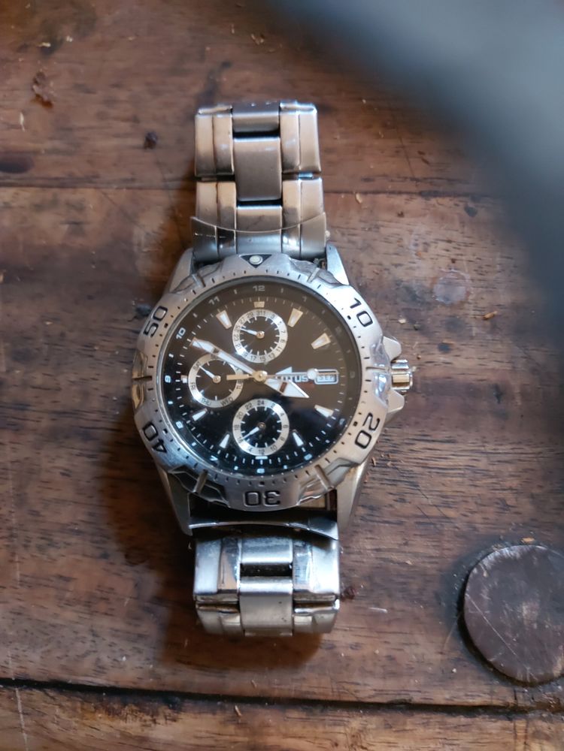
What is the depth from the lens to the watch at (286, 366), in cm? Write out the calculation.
Edges: (318, 121), (193, 600)
Real span across the view ≈ 9.3 cm
Span in pixels = √((318 - 193)² + (600 - 121)²) = 495 px
Focal length ≈ 520 px
Distance from the camera = focal length · real span / span in pixels = 520 · 9.3 / 495 = 9.8 cm
